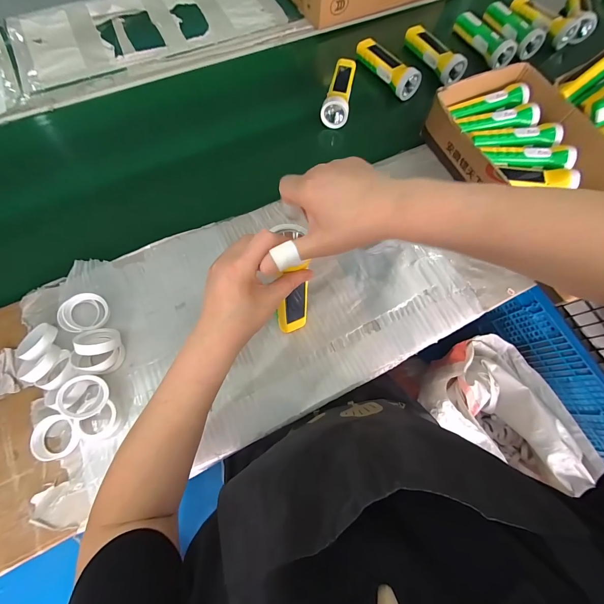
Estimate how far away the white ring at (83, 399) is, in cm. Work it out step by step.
Edges: (55, 398), (109, 398)
Actual size: about 6.8 cm
Size in the image = 109 - 55 = 54 px
Focal length: about 290 px
Depth = focal length * actual size / size in the image = 290 * 6.8 / 54 = 36.5 cm
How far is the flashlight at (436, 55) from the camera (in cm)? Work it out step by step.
Edges: (411, 26), (460, 78)
Actual size: about 16.1 cm
Size in the image = sqrt((460 - 411)^2 + (78 - 26)^2) = 71 px
Depth = focal length * actual size / size in the image = 290 * 16.1 / 71 = 65.8 cm
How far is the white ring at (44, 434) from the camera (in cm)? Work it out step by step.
Edges: (30, 438), (80, 438)
Actual size: about 6.5 cm
Size in the image = 80 - 30 = 50 px
Depth = focal length * actual size / size in the image = 290 * 6.5 / 50 = 37.7 cm
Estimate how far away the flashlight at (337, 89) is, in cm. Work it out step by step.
Edges: (345, 58), (331, 129)
Actual size: about 15.2 cm
Size in the image = sqrt((345 - 331)^2 + (129 - 58)^2) = 72 px
Depth = focal length * actual size / size in the image = 290 * 15.2 / 72 = 61.2 cm
